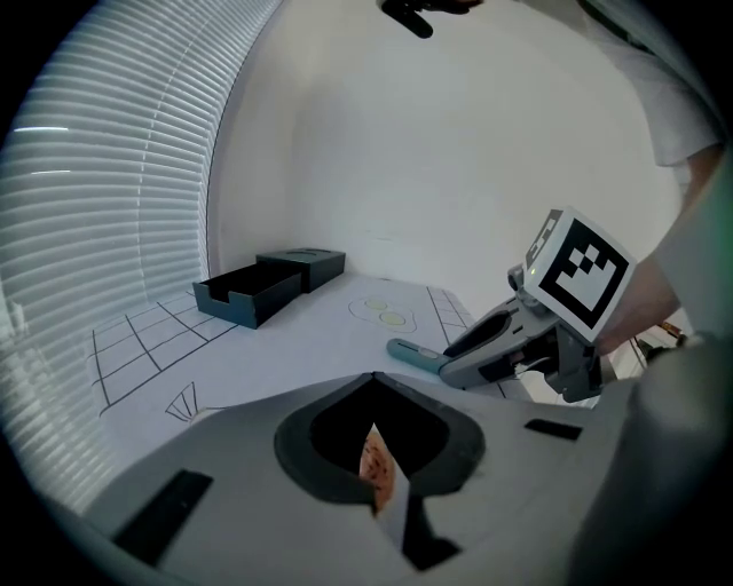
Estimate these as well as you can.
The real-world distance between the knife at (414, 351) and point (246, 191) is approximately 556 millimeters.
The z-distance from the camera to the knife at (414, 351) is 191 millimeters.
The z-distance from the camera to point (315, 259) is 380 millimeters.
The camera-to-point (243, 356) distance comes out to 156 millimeters.
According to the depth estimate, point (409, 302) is 383 millimeters from the camera.
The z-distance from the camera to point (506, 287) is 486 millimeters.
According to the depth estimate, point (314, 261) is 356 millimeters from the camera.
